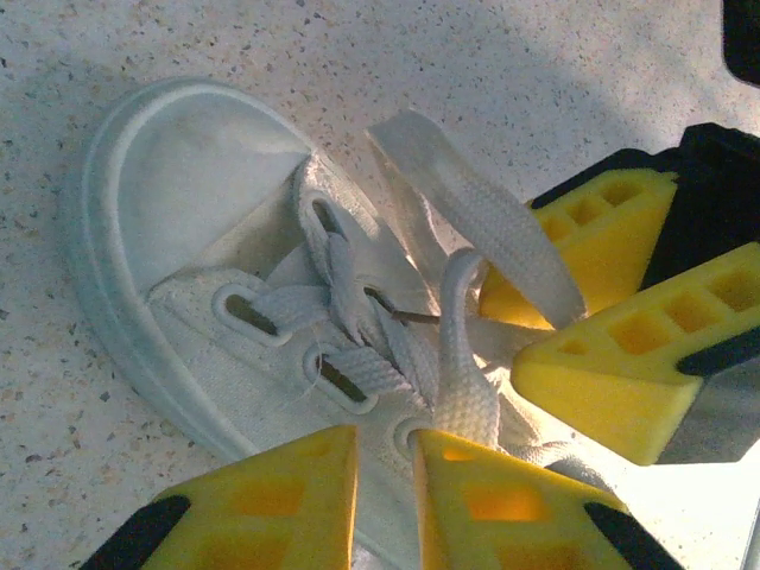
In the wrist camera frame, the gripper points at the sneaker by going up.
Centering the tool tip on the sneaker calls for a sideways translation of 1.5 inches left.
